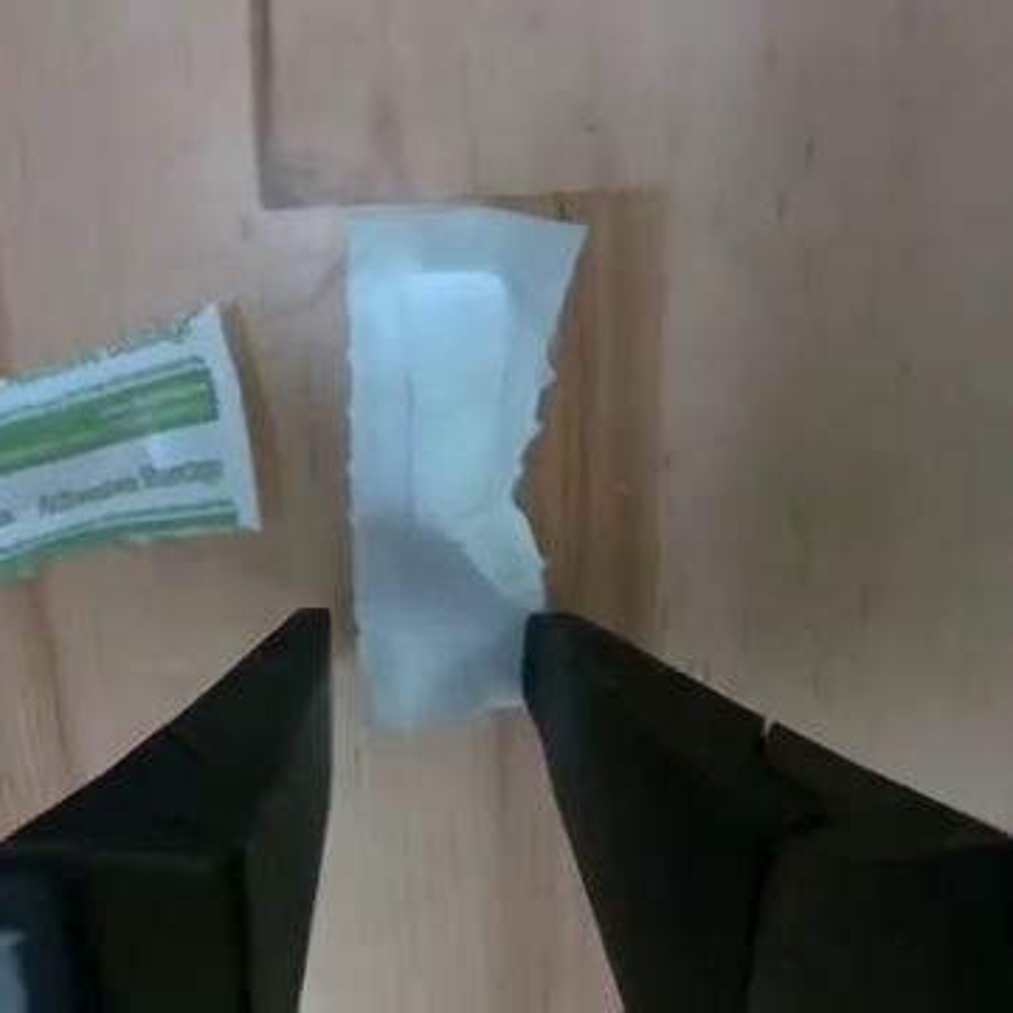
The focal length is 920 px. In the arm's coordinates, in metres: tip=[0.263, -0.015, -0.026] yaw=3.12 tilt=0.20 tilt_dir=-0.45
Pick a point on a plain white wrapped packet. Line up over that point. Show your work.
Plain white wrapped packet: pixel (446, 448)
Spot straight below the gripper: (462, 662)
Gap right in the picture ≈ -0.003 m
Gap up in the picture ≈ 0.027 m
Picture right, in the arm's axes = (cos(yaw), sin(yaw)) = (cos(3.12), sin(3.12)) = (-1.000, 0.022)
Picture up, in the arm's axes = (-sin(yaw), cos(yaw)) = (-0.022, -1.000)
Move = gap right × picture right + gap up × picture up = -0.003 × (-1.000, 0.022) + 0.027 × (-0.022, -1.000) = (0.002, -0.027) m
Goal = tip + move = (0.263, -0.015) + (0.002, -0.027) = (0.265, -0.042) m
Length of the move = √(0.002² + (-0.027)²) = 0.027 m
Lined up before moving (within 0.02 m)? 0.027 ≥ 0.02, so no
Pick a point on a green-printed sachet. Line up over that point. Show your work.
Green-printed sachet: pixel (26, 482)
Spot straight below the gripper: (462, 662)
Gap right in the picture ≈ -0.049 m
Gap up in the picture ≈ 0.022 m
Picture right, in the arm's axes = (cos(yaw), sin(yaw)) = (cos(3.12), sin(3.12)) = (-1.000, 0.022)
Picture up, in the arm's axes = (-sin(yaw), cos(yaw)) = (-0.022, -1.000)
Move = gap right × picture right + gap up × picture up = -0.049 × (-1.000, 0.022) + 0.022 × (-0.022, -1.000) = (0.049, -0.023) m
Goal = tip + move = (0.263, -0.015) + (0.049, -0.023) = (0.312, -0.038) m
Length of the move = √(0.049² + (-0.023)²) = 0.054 m
Lined up before moving (within 0.02 m)? 0.054 ≥ 0.02, so no
